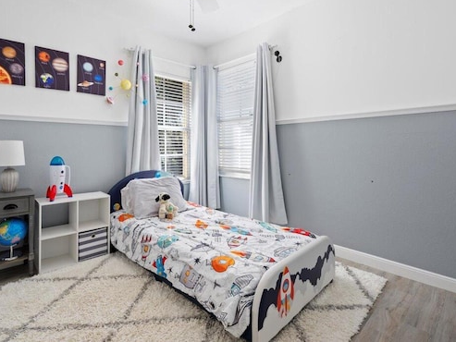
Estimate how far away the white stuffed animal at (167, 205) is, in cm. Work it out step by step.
Opposite edges: (166, 193), (166, 219)
True size ≈ 27.1 cm
Size in pixels = 219 − 193 = 26 px
Focal length ≈ 260 px
Depth = focal length × true size ÷ size in pixels = 260 × 27.1 ÷ 26 = 271.0 cm
